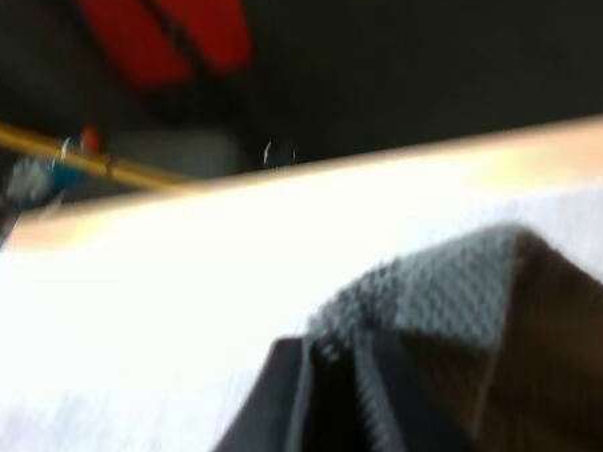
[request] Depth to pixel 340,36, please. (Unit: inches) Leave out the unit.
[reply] 48.6
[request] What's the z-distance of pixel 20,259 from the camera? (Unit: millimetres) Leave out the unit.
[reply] 931
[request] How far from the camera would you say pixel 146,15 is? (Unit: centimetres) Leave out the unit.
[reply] 128.9
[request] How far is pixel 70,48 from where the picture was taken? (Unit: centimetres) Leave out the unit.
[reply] 133.7
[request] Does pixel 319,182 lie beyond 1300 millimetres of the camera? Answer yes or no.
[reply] no
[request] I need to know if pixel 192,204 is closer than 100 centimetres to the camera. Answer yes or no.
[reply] yes
